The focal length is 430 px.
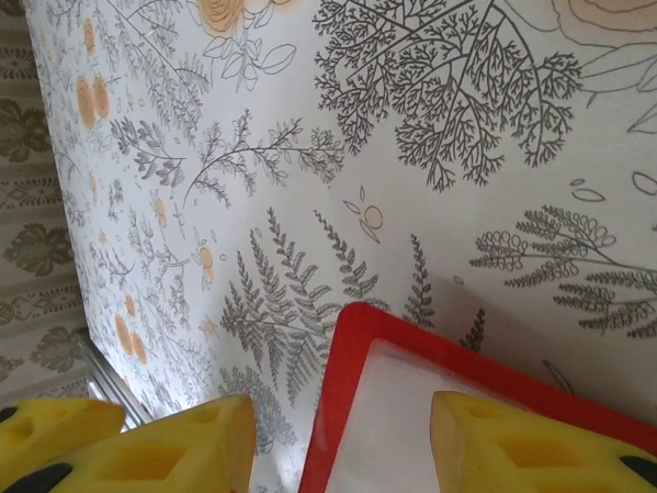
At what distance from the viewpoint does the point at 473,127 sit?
0.104 meters

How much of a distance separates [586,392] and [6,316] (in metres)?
0.623

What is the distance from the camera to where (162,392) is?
0.346 m

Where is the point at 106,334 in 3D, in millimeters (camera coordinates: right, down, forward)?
(-231, 91, 447)

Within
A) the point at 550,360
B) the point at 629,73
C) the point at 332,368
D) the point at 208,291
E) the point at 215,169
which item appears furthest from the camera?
the point at 208,291

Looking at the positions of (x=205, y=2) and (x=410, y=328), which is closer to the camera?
(x=410, y=328)

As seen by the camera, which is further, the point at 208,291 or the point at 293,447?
the point at 208,291

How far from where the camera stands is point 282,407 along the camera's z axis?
0.206 meters

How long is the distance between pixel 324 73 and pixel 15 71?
498 mm

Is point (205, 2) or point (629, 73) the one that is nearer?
point (629, 73)

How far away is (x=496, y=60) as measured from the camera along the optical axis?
9.7 centimetres

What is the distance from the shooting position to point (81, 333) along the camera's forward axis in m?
0.584

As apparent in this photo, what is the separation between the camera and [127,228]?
12.64 inches

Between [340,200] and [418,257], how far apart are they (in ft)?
0.114

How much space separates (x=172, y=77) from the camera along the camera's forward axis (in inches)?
8.45

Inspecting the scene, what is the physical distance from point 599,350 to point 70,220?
493mm

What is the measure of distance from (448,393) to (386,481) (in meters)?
0.077

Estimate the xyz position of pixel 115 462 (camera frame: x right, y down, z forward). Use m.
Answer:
(-0.033, 0.033, 0.065)

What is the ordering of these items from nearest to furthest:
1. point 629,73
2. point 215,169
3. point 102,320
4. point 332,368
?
point 629,73, point 332,368, point 215,169, point 102,320

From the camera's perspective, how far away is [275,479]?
229 millimetres

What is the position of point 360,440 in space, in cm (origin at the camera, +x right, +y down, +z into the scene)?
(1.1, 6.8, 14.8)

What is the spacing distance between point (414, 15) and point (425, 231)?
5.7cm

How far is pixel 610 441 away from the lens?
0.066 meters
